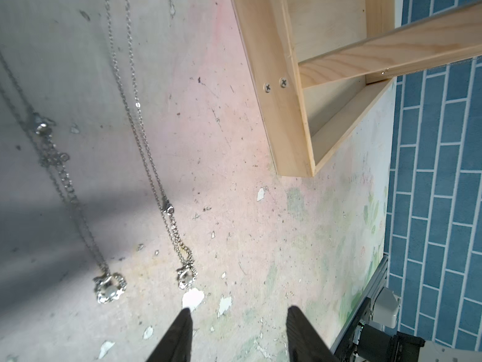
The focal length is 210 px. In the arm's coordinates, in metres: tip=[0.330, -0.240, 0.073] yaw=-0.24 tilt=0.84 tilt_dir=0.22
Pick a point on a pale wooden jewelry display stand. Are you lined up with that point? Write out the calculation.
Pale wooden jewelry display stand: at (274, 89)
Where the gripper would land if lowered vertically: (174, 264)
Gap right in the image ≈ 0.079 m
Gap up in the image ≈ 0.115 m
Image right, in the arm's axes = (cos(yaw), sin(yaw)) = (cos(-0.24), sin(-0.24)) = (0.971, -0.238)
Image up, in the arm's axes = (-sin(yaw), cos(yaw)) = (0.238, 0.971)
Move = gap right × image right + gap up × image up = 0.079 × (0.971, -0.238) + 0.115 × (0.238, 0.971) = (0.104, 0.093) m
Target = tip + move = (0.330, -0.240) + (0.104, 0.093) = (0.434, -0.147) m
Distance to move = √(0.104² + 0.093²) = 0.140 m
Lined up (within 0.02 m)? 0.140 ≥ 0.02, so no
